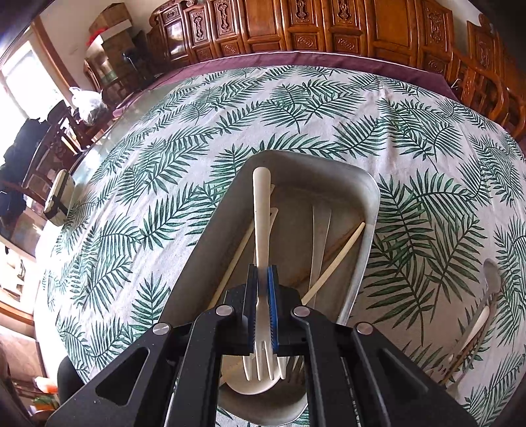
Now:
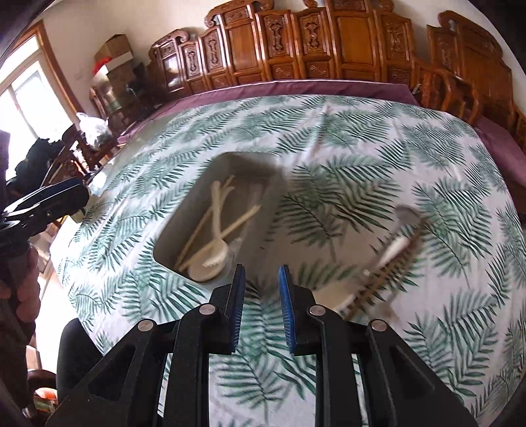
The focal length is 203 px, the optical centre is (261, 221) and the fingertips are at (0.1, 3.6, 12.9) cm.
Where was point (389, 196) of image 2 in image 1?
[476, 246]
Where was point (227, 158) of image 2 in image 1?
[273, 161]
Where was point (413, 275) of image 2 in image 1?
[482, 349]
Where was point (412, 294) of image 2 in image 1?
[476, 370]
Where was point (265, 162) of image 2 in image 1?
[341, 177]
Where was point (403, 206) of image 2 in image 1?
[488, 262]
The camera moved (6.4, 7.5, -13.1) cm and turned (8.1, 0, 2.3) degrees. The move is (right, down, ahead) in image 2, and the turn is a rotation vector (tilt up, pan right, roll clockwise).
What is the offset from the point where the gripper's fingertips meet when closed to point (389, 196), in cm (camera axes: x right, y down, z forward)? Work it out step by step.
Match in image 1: (476, 246)
Lens distortion: too large to triangulate
Estimated depth ≈ 25.8 cm
Right of the camera ≈ 19.0 cm
Down from the camera ≈ -3.7 cm
From the fingertips = (right, down, depth) - fingertips = (19.0, -3.7, 25.8) - (0.1, 3.6, 12.9) = (18.9, -7.3, 12.9) cm
If I closed now, would that point be between the fingertips? no
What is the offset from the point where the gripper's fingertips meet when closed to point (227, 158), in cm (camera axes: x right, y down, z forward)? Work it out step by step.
Match in image 1: (273, 161)
Lens distortion: small
Without the rotation = (273, 161) rotated by (-8.1, 0, -2.3) degrees = (271, 191)
Parallax in x = 271 - 227 = 44 px
Pixels from centre = 271 - 261 = 10 px
Depth = (focal length · move right - pixels from centre · move ahead) / parallax = (203 · 6.4 - 10 · (-13.1)) / 44 = (1299.2 - (-131)) / 44 = 1430.2 / 44 = 32.5 cm
Right of the camera ≈ -5.7 cm
Down from the camera ≈ -10.5 cm
From the fingertips = (right, down, depth) - fingertips = (-5.7, -10.5, 32.5) - (0.1, 3.6, 12.9) = (-5.8, -14.1, 19.6) cm
If I closed now, would that point be between the fingertips? no
